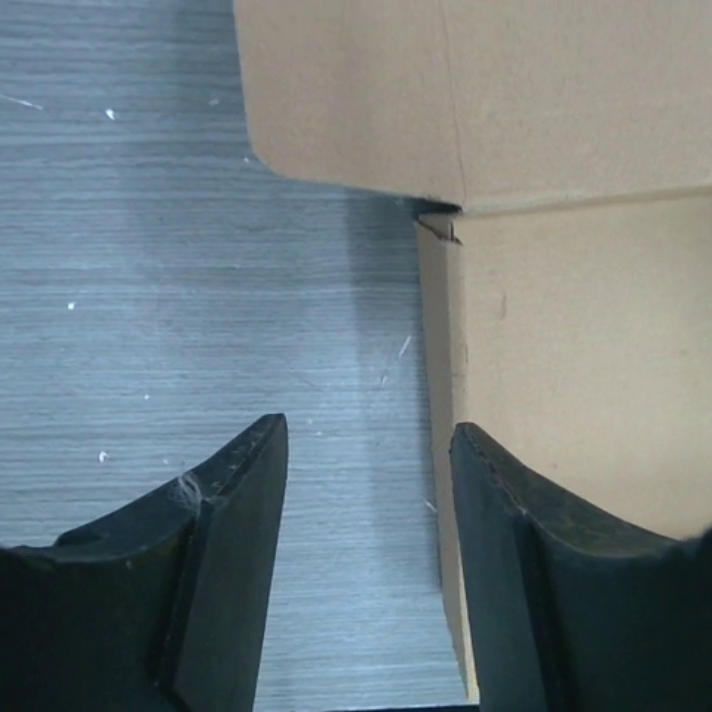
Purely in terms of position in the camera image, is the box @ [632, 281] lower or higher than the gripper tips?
Higher.
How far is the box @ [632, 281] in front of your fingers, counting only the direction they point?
9.4 centimeters.
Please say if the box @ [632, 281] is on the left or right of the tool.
Right.
